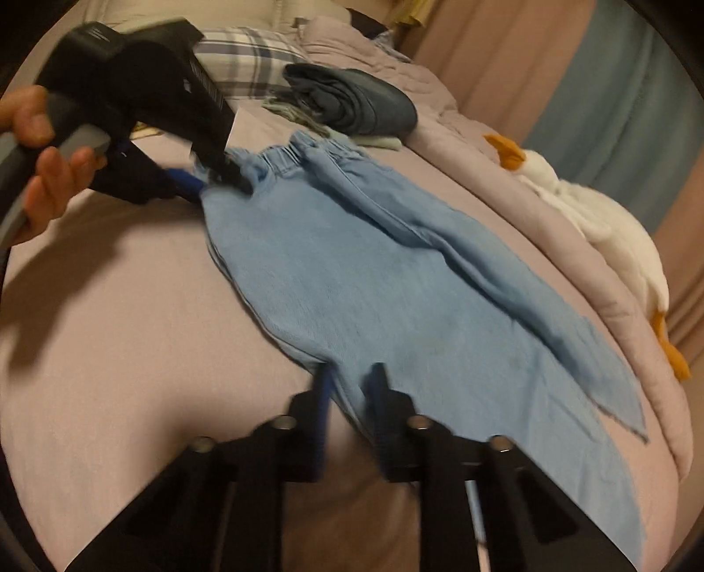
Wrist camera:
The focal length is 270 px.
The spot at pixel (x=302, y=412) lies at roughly 8.5 cm from the camera.
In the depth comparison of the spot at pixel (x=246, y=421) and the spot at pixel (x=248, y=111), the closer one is the spot at pixel (x=246, y=421).
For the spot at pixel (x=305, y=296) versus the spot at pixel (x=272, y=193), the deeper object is the spot at pixel (x=272, y=193).
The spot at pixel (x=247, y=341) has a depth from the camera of 11.6 cm.
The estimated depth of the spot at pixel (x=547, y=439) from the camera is 13.3 cm.
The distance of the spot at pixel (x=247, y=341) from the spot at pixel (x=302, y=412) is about 4.8 cm.
